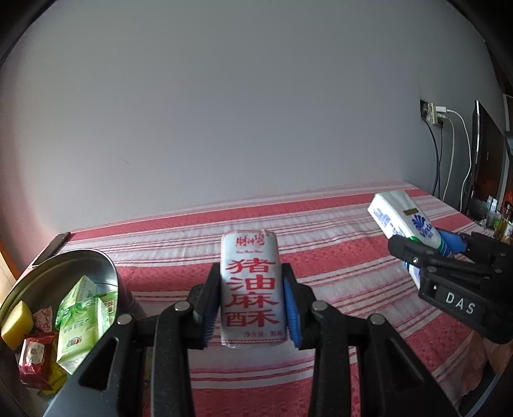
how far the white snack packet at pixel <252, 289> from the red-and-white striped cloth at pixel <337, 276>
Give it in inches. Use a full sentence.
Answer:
The straight-line distance between the white snack packet at pixel <252, 289> and the red-and-white striped cloth at pixel <337, 276> is 6.3 inches.
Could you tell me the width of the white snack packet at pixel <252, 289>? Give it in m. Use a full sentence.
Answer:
In reality, the white snack packet at pixel <252, 289> is 0.032 metres wide.
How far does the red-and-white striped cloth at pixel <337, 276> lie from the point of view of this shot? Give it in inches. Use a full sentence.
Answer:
The distance from the camera to the red-and-white striped cloth at pixel <337, 276> is 8.4 inches.
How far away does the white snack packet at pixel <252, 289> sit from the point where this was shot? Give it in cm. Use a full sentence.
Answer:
The white snack packet at pixel <252, 289> sits 9.5 centimetres from the camera.
